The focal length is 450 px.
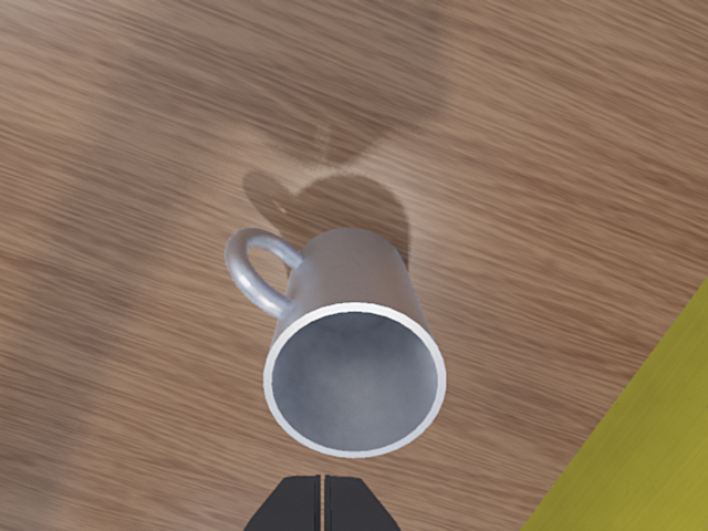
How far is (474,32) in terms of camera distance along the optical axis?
0.228 metres

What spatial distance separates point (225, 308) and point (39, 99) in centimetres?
15.1

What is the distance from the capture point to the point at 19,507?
326 millimetres

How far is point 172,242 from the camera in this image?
0.259 metres

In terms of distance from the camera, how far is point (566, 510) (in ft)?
2.329

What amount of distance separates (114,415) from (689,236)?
37.3 centimetres

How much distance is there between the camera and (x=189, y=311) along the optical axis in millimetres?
274

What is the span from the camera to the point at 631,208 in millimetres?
262

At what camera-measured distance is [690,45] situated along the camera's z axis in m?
0.234

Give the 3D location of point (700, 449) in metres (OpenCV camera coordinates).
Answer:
(0.402, 0.215, 0.561)

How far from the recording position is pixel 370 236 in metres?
0.250

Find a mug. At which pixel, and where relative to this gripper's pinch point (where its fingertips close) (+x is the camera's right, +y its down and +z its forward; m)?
(346,355), offset (0.003, 0.000, 0.151)

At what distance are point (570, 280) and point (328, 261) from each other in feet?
0.504

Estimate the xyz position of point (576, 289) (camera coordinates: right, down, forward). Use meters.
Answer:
(0.130, 0.014, 0.278)
